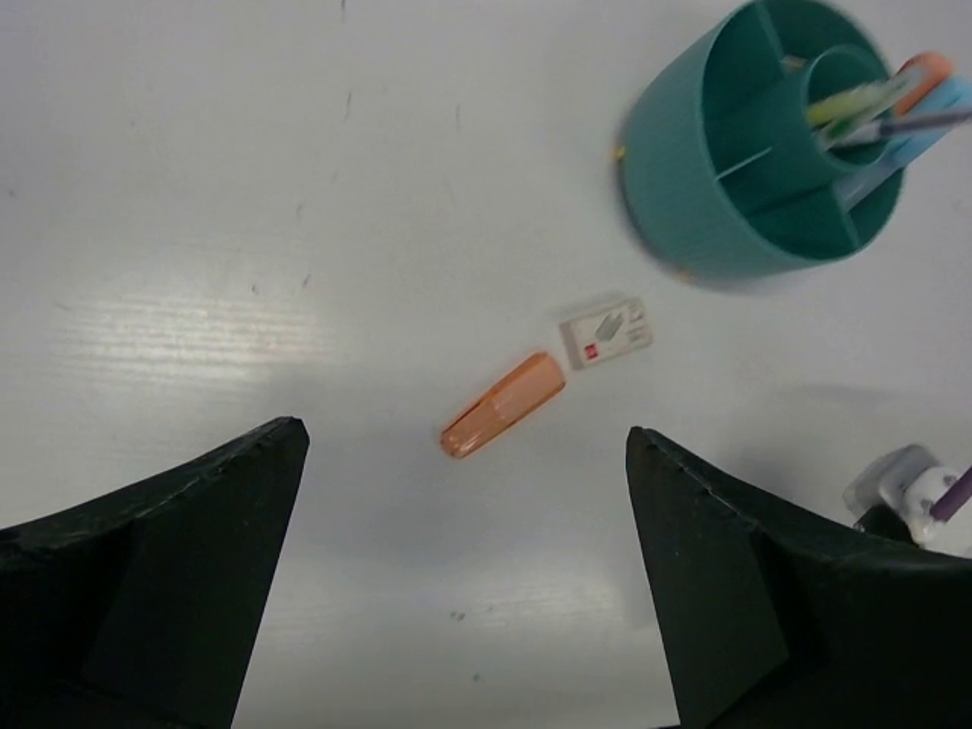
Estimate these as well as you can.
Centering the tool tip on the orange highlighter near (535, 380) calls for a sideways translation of 34 millimeters right.
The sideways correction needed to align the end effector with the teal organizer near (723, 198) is 125 millimeters right.
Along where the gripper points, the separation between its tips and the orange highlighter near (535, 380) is 138 millimeters.
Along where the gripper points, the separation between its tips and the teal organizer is 177 millimeters.
